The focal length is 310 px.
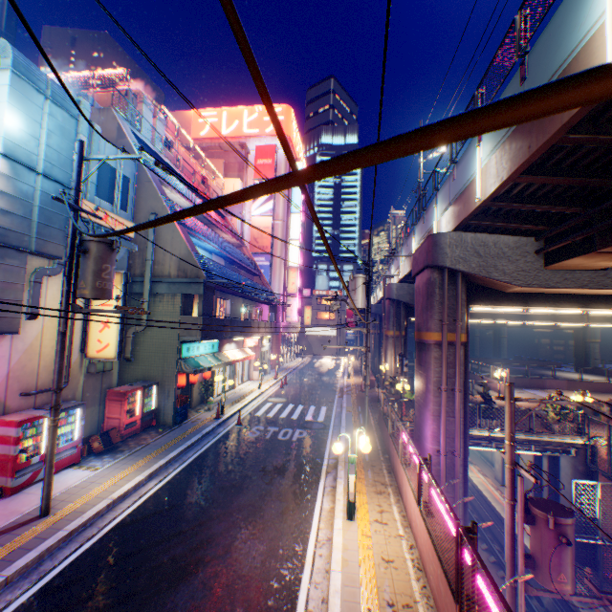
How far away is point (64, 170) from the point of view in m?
10.4

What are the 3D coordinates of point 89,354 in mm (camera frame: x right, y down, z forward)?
(-8239, 1837, 11641)

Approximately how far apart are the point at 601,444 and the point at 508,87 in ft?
53.3

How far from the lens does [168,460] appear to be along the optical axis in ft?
37.2

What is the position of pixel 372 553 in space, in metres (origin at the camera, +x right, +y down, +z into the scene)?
(1.52, 5.65, 6.99)

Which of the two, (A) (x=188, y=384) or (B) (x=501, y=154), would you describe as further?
(A) (x=188, y=384)

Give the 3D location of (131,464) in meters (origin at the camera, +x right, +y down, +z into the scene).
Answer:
(-6.17, 5.60, 10.82)

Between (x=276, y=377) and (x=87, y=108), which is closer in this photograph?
(x=87, y=108)

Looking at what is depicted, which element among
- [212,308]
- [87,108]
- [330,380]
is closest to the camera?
[87,108]

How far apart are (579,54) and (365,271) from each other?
10547 millimetres

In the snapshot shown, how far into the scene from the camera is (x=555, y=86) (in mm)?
374

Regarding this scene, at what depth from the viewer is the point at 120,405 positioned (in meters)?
13.0

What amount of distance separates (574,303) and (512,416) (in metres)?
9.11

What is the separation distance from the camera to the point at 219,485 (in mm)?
10055

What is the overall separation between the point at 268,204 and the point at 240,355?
2135cm

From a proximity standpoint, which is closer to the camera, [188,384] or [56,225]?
[56,225]

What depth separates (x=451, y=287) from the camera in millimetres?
12945

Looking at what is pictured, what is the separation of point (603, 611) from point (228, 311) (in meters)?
23.7

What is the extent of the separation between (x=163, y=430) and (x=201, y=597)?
9583 mm

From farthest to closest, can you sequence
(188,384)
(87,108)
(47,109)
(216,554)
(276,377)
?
(276,377), (188,384), (87,108), (47,109), (216,554)

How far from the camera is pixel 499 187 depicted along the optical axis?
882 cm

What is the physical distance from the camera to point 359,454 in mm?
12438

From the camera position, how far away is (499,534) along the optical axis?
61.5ft
